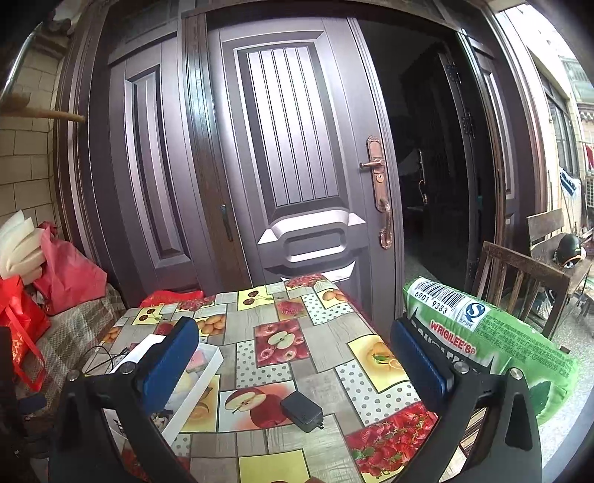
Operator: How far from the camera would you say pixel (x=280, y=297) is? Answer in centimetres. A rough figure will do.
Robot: 73 centimetres.
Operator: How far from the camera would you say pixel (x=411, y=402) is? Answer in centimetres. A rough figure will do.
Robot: 28 centimetres.
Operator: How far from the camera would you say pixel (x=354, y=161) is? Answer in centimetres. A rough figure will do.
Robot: 98 centimetres.
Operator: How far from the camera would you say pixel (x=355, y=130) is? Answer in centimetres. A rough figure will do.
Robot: 93 centimetres.
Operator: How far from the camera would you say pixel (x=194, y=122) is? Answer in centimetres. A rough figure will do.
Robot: 78 centimetres.
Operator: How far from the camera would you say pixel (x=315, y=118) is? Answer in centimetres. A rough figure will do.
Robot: 90 centimetres.
